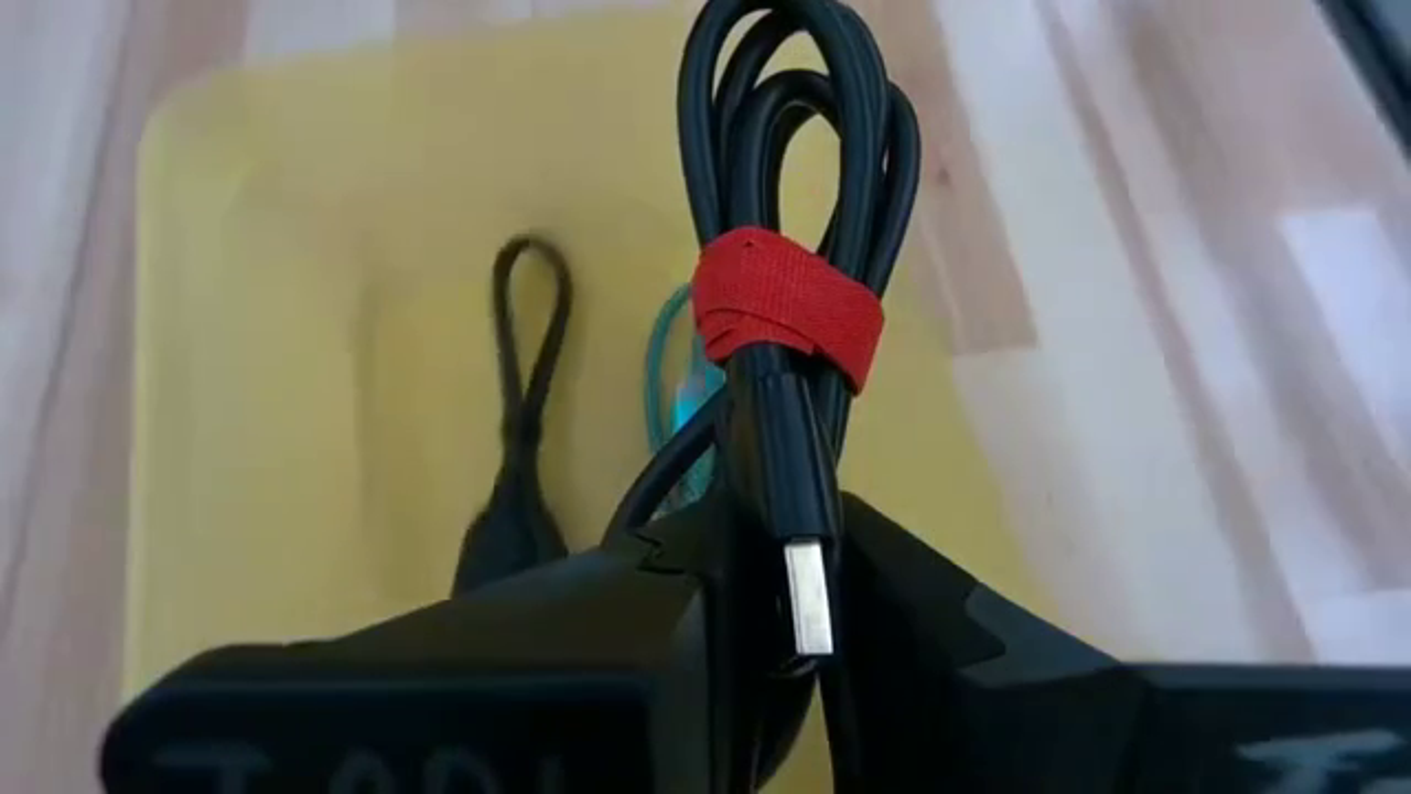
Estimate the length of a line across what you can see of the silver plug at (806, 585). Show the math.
True span ≈ 1.3 cm
Endpoints: (802, 544), (815, 655)
Span in pixels = √((815 − 802)² + (655 − 544)²) = 112 px
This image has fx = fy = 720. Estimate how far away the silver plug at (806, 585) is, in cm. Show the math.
Distance from the camera = focal length × true span / span in pixels = 720 × 1.3 / 112 = 8.4 cm
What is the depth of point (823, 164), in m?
0.206
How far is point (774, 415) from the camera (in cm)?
9.2
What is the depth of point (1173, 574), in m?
0.171
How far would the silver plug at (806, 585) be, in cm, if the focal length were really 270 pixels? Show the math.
Distance from the camera = focal length × true span / span in pixels = 270 × 1.3 / 112 = 3.1 cm
